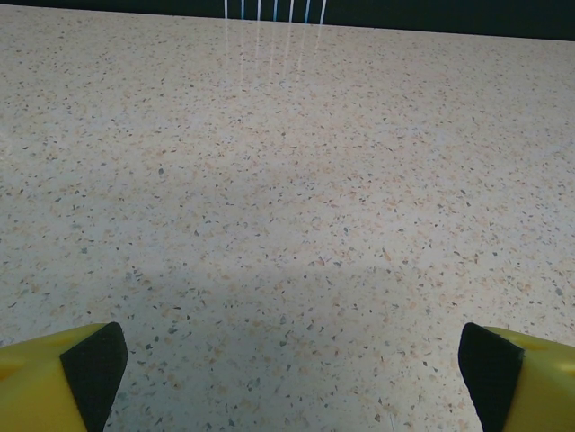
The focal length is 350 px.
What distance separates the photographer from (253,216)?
216 millimetres

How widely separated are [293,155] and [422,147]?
0.107m

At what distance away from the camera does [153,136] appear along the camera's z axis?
253 mm

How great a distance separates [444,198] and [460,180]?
0.088ft

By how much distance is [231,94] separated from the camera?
0.298 m

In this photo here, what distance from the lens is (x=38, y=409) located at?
64 millimetres

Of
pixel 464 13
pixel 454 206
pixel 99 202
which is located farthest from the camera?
pixel 464 13

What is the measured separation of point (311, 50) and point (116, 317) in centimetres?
31.4

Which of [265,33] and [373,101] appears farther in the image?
[265,33]

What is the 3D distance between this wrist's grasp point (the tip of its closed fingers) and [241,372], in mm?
78

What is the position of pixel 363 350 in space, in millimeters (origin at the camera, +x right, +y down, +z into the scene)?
(37, 66, 171)

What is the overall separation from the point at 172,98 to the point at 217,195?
115 mm

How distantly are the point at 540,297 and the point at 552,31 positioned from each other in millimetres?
429

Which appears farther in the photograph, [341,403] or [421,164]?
[421,164]

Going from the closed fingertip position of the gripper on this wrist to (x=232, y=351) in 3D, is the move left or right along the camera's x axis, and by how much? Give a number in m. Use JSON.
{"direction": "left", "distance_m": 0.027}

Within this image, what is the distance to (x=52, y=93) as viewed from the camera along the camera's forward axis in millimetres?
274

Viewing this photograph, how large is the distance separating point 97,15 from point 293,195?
0.313 meters

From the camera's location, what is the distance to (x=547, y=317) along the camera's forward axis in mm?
193

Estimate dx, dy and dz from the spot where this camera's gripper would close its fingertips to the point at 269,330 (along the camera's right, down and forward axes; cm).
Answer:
(-1.0, 2.2, 7.9)

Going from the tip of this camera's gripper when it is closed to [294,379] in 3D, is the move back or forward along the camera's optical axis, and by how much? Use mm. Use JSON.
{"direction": "forward", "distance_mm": 66}

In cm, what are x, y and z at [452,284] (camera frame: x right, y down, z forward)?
(9.5, 4.0, 20.0)

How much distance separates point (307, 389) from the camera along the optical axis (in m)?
0.157

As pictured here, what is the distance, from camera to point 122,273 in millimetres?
183

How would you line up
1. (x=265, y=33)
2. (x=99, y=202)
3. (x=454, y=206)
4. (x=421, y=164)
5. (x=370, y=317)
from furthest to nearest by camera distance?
(x=265, y=33)
(x=421, y=164)
(x=454, y=206)
(x=99, y=202)
(x=370, y=317)

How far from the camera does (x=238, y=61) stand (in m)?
0.333

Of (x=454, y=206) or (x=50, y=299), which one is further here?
(x=454, y=206)

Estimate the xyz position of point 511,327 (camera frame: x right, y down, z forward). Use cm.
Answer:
(12.1, 6.0, 18.7)
